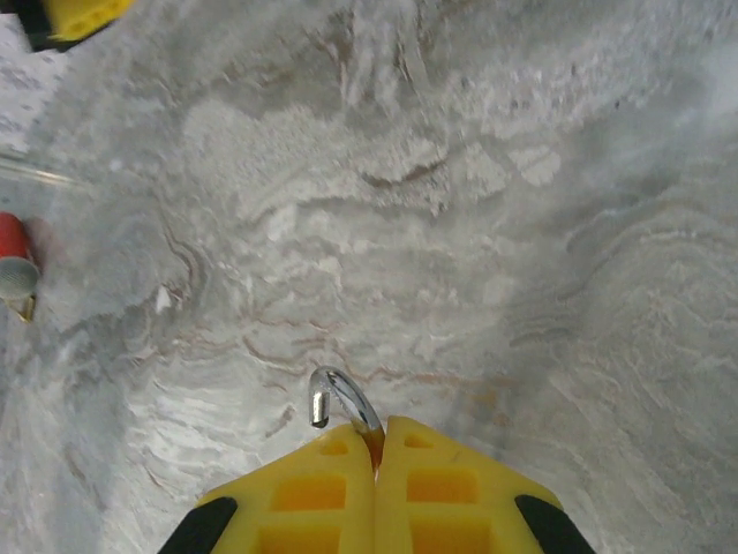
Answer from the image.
**I need to know if the surface at <158, 360> is closer than 640 mm to the camera.**
Yes.

**Which sits closer to the camera, the surface at <537, 506> or the surface at <650, 447>, in this frame?**
surface at <537, 506>

**Tell me the distance from the camera to the surface at <151, 140>. Answer in mm.**
350

**From the camera's point of view, how much farther is the surface at <290, 409> than the surface at <664, 49>? Answer in mm.**
84

**What distance separates the surface at <150, 510> from the camera? Answer in mm.**
277

